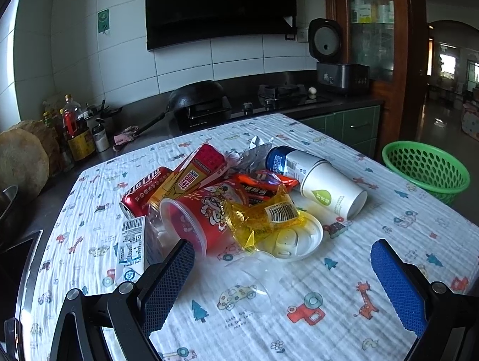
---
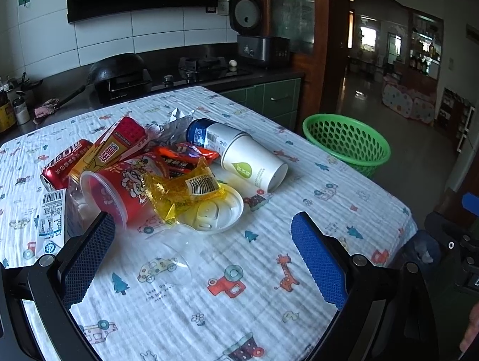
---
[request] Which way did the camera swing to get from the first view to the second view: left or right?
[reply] right
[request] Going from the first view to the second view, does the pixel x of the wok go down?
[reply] yes
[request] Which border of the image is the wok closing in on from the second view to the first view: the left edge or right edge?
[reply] right edge
